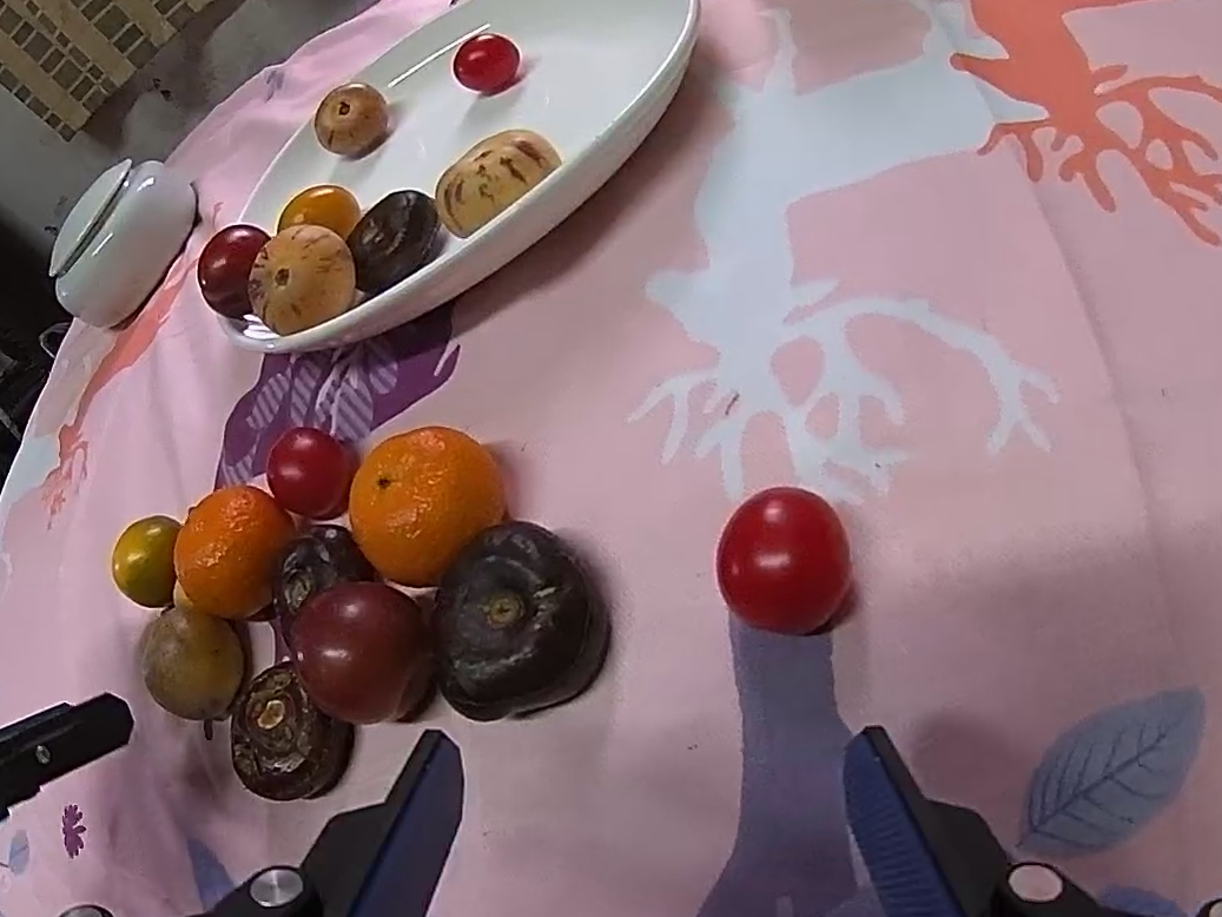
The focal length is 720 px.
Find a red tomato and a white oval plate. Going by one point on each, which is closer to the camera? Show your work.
Red tomato: pixel (781, 546), depth ≈ 14.6 cm
White oval plate: pixel (605, 30), depth ≈ 27.5 cm
Comparison: 14.6 < 27.5
Closer to the camera: red tomato
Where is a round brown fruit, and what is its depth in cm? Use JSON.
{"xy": [362, 641], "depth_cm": 17.3}
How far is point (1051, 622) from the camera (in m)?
0.136
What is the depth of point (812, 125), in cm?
20.6
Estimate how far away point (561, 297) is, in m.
0.228
